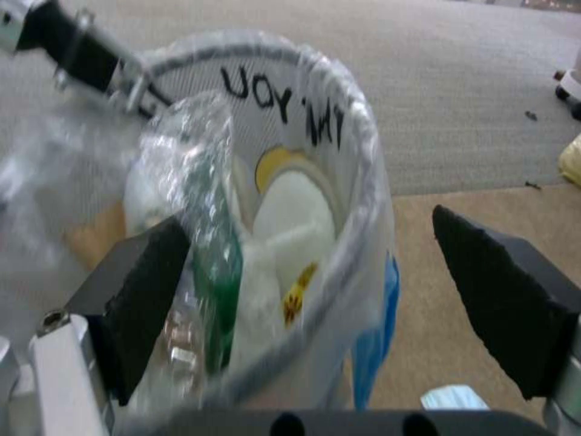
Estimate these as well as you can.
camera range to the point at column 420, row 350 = 52.3 centimeters
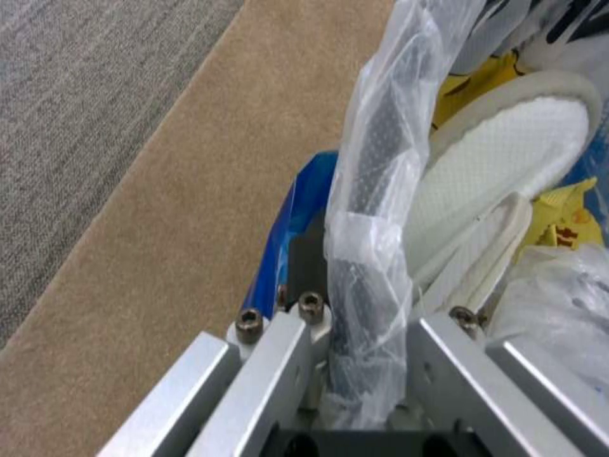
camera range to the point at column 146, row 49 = 52.8 centimeters
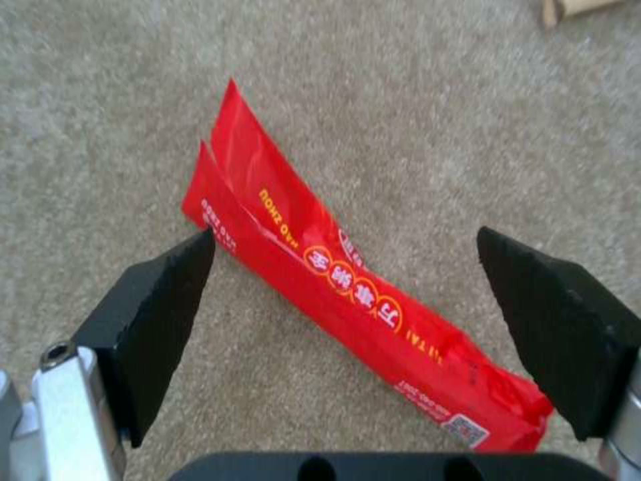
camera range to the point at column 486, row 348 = 19.8 centimeters
